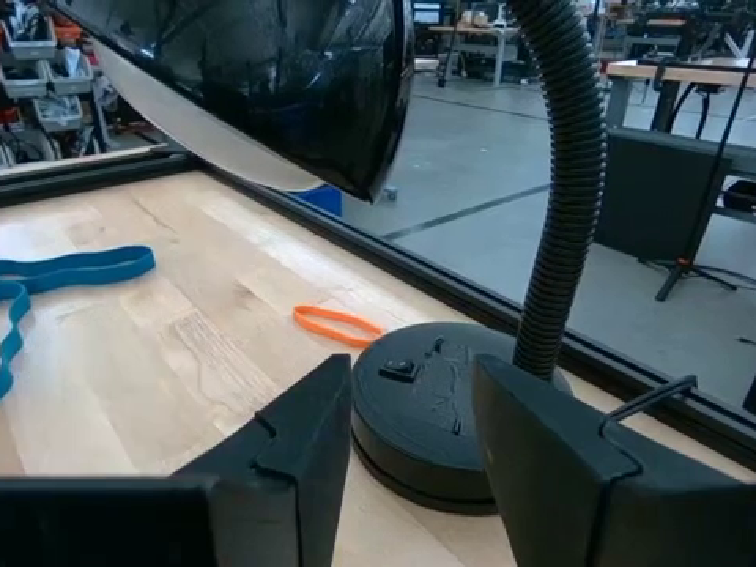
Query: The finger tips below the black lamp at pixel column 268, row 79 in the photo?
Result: Yes.
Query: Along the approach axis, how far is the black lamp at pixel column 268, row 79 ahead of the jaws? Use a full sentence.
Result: For the fingertips to be even with the black lamp at pixel column 268, row 79, the arm must advance 0.068 m.
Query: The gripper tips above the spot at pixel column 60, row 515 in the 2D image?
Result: Yes.
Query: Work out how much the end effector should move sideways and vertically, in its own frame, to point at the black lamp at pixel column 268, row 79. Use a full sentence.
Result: To line the gripper up with the black lamp at pixel column 268, row 79 in its own frame, it should move 0.038 m to the left and 0.060 m up.
